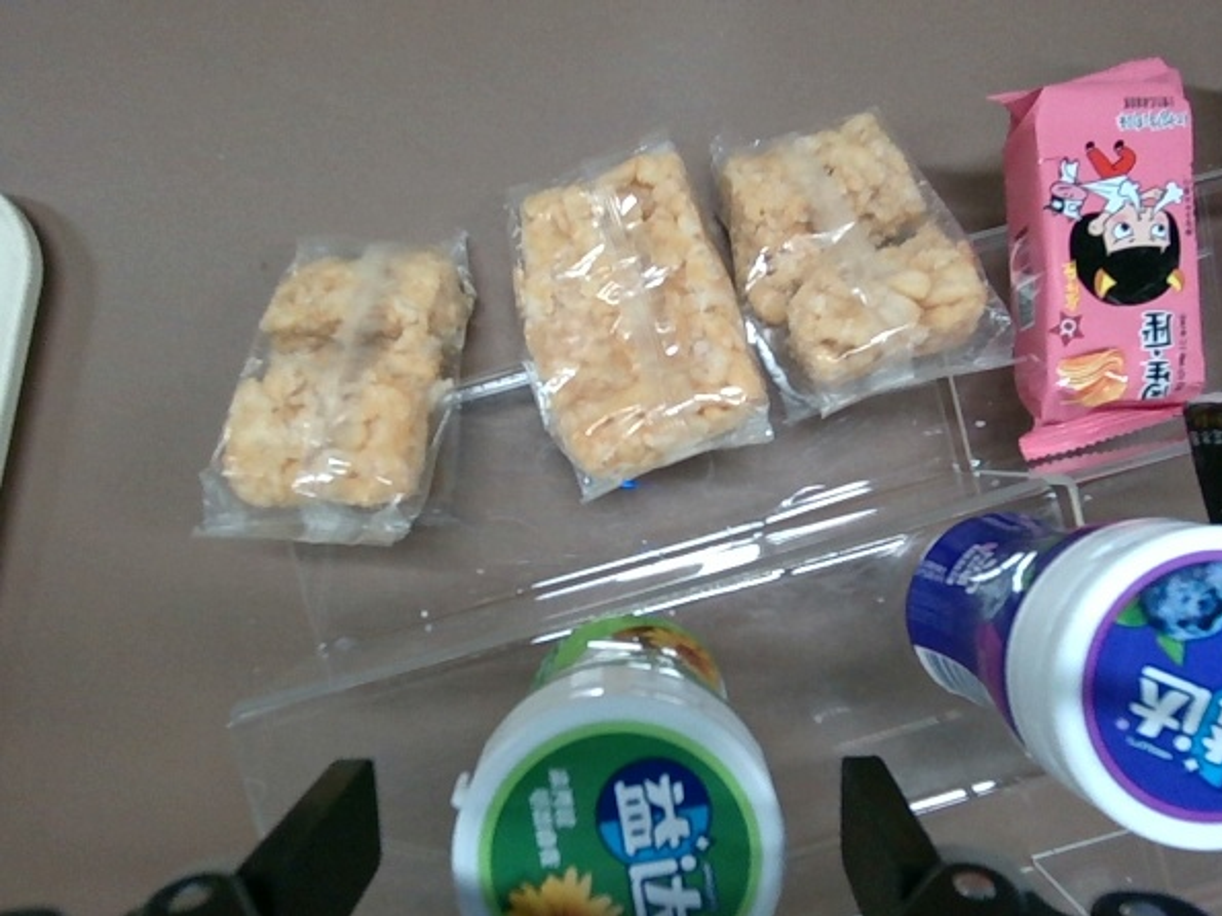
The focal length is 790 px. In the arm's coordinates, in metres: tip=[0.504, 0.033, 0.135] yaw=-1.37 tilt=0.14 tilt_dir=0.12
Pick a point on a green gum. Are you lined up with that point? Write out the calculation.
Green gum: pixel (617, 843)
Going straight down, the gripper lands at: (616, 766)
Error right in the picture ≈ 0.002 m
Error up in the picture ≈ -0.001 m
Picture right, in the arm's axes = (cos(yaw), sin(yaw)) = (cos(-1.37), sin(-1.37)) = (0.199, -0.980)
Picture up, in the arm's axes = (-sin(yaw), cos(yaw)) = (0.980, 0.199)
Move = error right · picture right + error up · picture up = 0.002 · (0.199, -0.980) + (-0.001) · (0.980, 0.199) = (-0.001, -0.002) m
Target = tip + move = (0.504, 0.033) + (-0.001, -0.002) = (0.503, 0.031) m
Distance to move = √((-0.001)² + (-0.002)²) = 0.002 m
Lined up (within 0.02 m)? 0.002 < 0.02, so yes
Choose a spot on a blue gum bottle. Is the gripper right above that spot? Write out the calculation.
Blue gum bottle: pixel (1149, 689)
Going straight down, the gripper lands at: (616, 766)
Error right in the picture ≈ 0.089 m
Error up in the picture ≈ 0.020 m
Picture right, in the arm's axes = (cos(yaw), sin(yaw)) = (cos(-1.37), sin(-1.37)) = (0.199, -0.980)
Picture up, in the arm's axes = (-sin(yaw), cos(yaw)) = (0.980, 0.199)
Move = error right · picture right + error up · picture up = 0.089 · (0.199, -0.980) + 0.020 · (0.980, 0.199) = (0.037, -0.083) m
Target = tip + move = (0.504, 0.033) + (0.037, -0.083) = (0.541, -0.050) m
Distance to move = √(0.037² + (-0.083)²) = 0.091 m
Lined up (within 0.02 m)? 0.091 ≥ 0.02, so no
